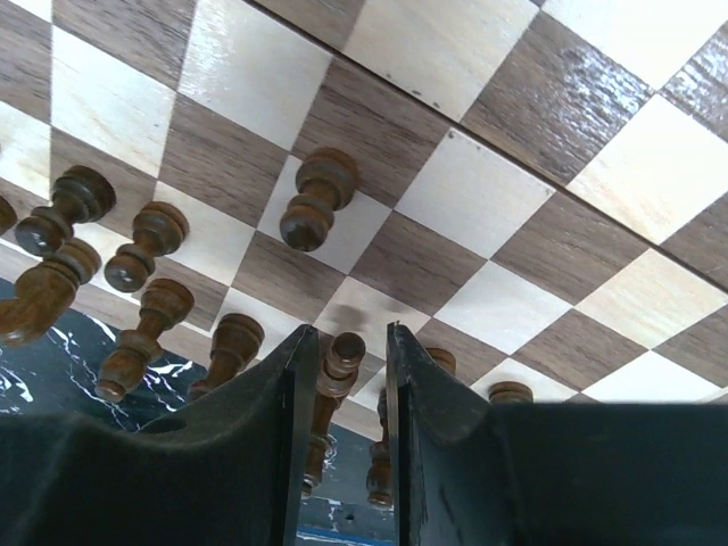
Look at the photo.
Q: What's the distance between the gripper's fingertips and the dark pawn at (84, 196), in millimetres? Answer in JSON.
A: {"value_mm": 85}
